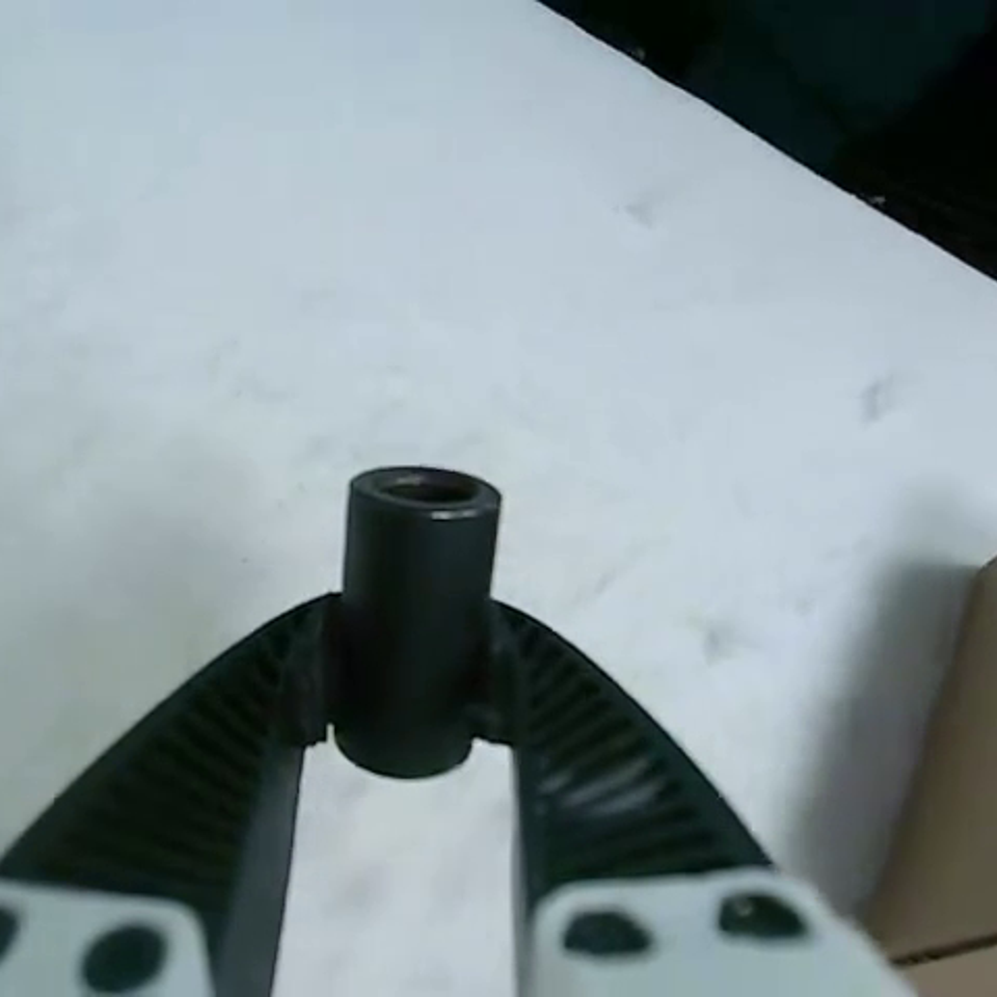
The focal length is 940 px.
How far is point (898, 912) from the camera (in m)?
0.208
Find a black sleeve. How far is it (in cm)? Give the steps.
Pixel: (416, 613)
Edges: (398, 778), (428, 468)
Size in the image = sqrt((428 - 398)**2 + (778 - 468)**2) = 311 px
True size ~ 4.2 cm
Depth = focal length * true size / size in the image = 940 * 4.2 / 311 = 12.7 cm
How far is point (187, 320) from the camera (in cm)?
28.2
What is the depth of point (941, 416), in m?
0.344
